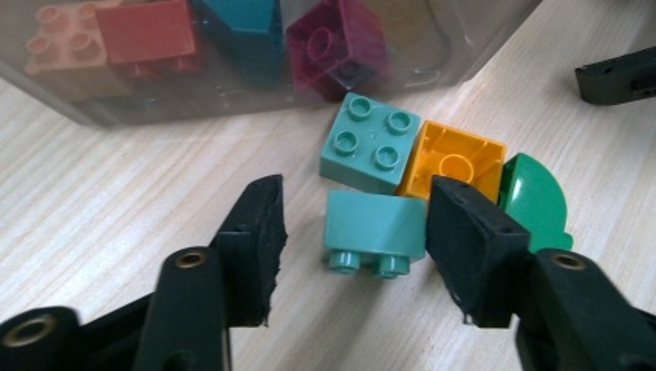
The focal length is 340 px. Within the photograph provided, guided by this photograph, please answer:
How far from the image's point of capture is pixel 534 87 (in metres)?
0.166

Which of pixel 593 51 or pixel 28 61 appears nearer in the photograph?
pixel 28 61

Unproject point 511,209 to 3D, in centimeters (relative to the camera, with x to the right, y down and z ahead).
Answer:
(6.0, 0.8, 11.0)

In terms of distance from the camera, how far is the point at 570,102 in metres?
0.163

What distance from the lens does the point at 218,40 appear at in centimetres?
10.5

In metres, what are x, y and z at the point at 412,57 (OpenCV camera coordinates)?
(0.032, -0.049, 0.129)

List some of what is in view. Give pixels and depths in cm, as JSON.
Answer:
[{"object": "green rounded brick", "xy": [533, 195], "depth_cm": 11.2}, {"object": "orange brick", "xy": [455, 159], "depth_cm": 12.6}]

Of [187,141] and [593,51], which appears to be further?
[593,51]

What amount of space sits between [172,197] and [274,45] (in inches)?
2.95

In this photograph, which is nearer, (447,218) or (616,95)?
(447,218)

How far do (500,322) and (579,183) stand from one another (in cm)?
10.8

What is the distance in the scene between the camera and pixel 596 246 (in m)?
0.138

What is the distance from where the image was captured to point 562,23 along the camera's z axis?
0.182 m

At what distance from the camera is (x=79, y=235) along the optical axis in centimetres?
13.2

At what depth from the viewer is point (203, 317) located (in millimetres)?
54

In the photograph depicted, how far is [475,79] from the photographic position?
166 mm

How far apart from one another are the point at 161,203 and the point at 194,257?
0.080 m

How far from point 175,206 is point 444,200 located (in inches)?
4.16
